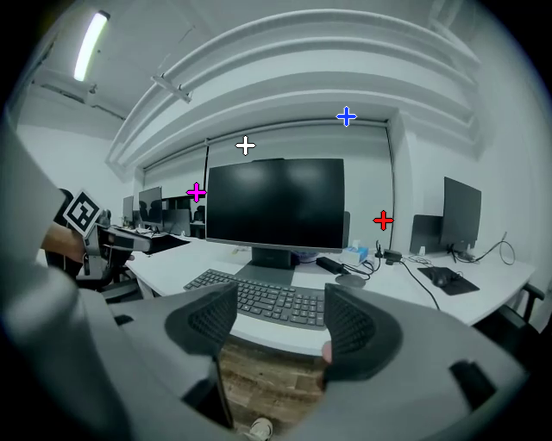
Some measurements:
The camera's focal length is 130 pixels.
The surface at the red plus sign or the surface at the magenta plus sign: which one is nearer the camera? The surface at the red plus sign.
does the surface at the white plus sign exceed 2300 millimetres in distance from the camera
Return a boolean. False
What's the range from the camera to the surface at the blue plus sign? 839 millimetres.
